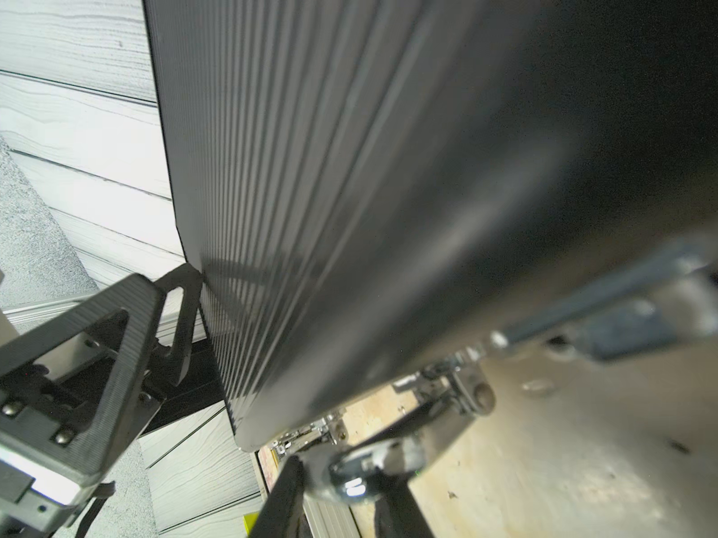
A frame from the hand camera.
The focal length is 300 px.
Can you tell how far the point at (217, 479) is from the camera? (Unit: cm) Answer: 67.6 centimeters
From where the camera sits, does the handle at (363, 465) lie nearer than the point at (154, 469)? Answer: Yes
how far is the point at (689, 436) from the point at (546, 119) in real life
(Unit: cm) Answer: 6.3 centimeters
How far into the scene is the point at (546, 119), counting from the camera? (Unit: cm) Answer: 3.8 centimeters
